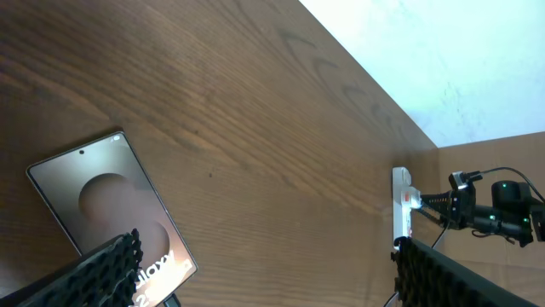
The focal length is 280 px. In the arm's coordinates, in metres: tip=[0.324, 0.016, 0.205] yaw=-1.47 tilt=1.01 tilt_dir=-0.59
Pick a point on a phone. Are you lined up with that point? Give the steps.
Phone: pixel (91, 182)
Spot straight below the gripper: (100, 234)
Error right in the picture ~ -0.013 m
Error up in the picture ~ 0.043 m
Picture right, in the arm's axes = (cos(yaw), sin(yaw)) = (cos(-1.47), sin(-1.47)) = (0.101, -0.995)
Picture up, in the arm's axes = (-sin(yaw), cos(yaw)) = (0.995, 0.101)
Move = error right * picture right + error up * picture up = -0.013 * (0.101, -0.995) + 0.043 * (0.995, 0.101) = (0.041, 0.017) m
Target = tip + move = (0.324, 0.016) + (0.041, 0.017) = (0.365, 0.033) m
Distance to move = sqrt(0.041**2 + 0.017**2) = 0.044 m
Lined up (within 0.02 m)? 0.044 >= 0.02, so no
